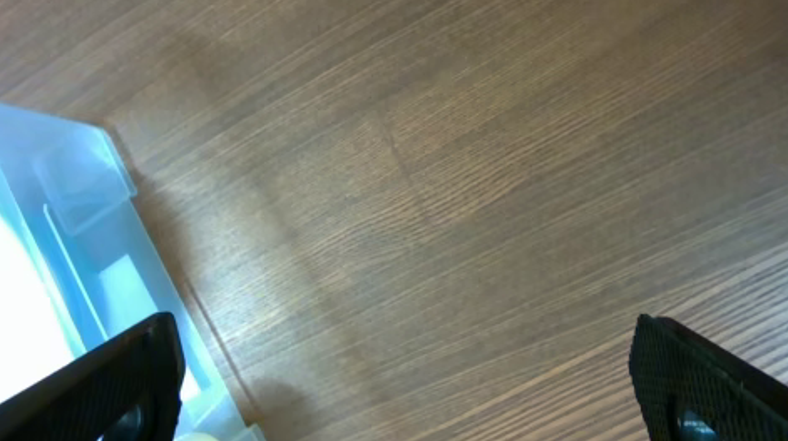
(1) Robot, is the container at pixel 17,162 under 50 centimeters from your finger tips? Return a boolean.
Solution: True
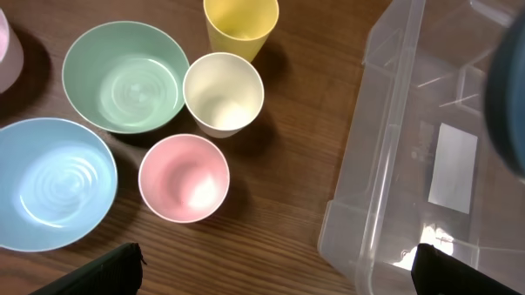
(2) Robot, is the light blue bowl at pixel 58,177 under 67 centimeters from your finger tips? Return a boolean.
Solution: True
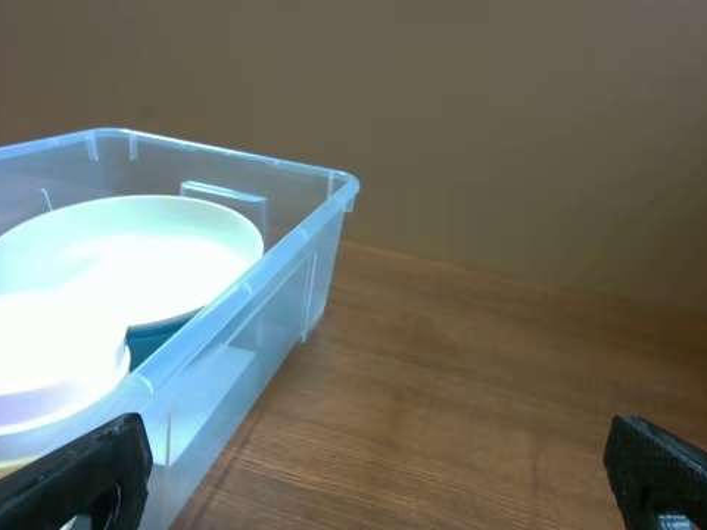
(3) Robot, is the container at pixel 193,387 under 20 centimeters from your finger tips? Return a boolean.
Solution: True
